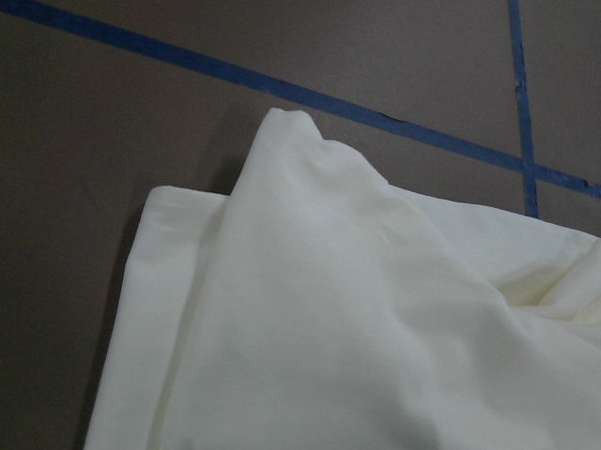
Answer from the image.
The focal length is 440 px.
Does the surface at (142,89) fall at a range of less than 5.4 inches from the camera? (Y/N) Answer: N.
What is the true 3D distance from the surface at (307,69) to the surface at (313,429), in inches? Answer: ~6.6 inches
Need to know if the surface at (419,434) is further from the camera than the surface at (307,69). (Y/N) Answer: N.
I need the depth offset of the surface at (517,121) relative to the surface at (228,218), please. Answer in inches. Answer: About 4.0 inches.
Depth ordering question: the surface at (313,429) in front of the surface at (554,82) relative to the camera? (Y/N) Answer: Y.
What is the direct line distance between the surface at (142,89) and the surface at (419,434), in inches? Answer: Looks like 7.2 inches.
Any idea how far the surface at (517,121) is from the surface at (554,82), in inches? Answer: Estimated: 2.3 inches.
